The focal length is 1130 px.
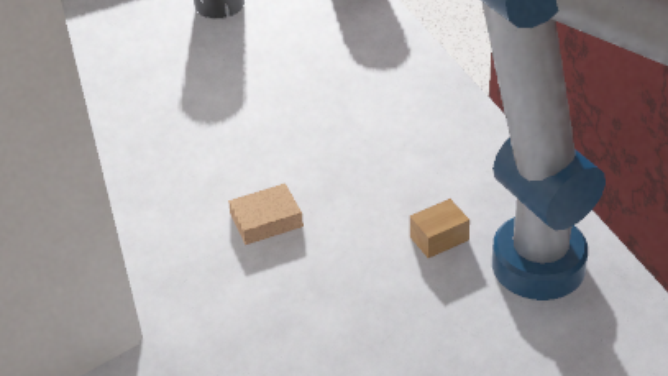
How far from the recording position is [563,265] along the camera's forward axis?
1062 mm

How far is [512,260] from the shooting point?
1.069 m

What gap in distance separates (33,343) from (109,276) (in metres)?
0.086

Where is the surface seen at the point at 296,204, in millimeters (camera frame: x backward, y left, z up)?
(-1155, 39, -17)

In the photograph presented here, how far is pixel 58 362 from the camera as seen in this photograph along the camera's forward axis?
100.5cm

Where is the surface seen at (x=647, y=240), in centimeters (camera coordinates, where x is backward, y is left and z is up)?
(-176.5, -48.3, -8.1)

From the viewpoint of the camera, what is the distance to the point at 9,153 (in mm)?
844

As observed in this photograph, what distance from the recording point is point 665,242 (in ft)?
5.640

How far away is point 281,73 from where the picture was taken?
1.350 metres

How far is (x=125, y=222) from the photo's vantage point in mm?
1176

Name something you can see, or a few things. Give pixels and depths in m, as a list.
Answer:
- box (266, 214): 1.146 m
- block (439, 227): 1.111 m

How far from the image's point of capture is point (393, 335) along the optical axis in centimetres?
105.4
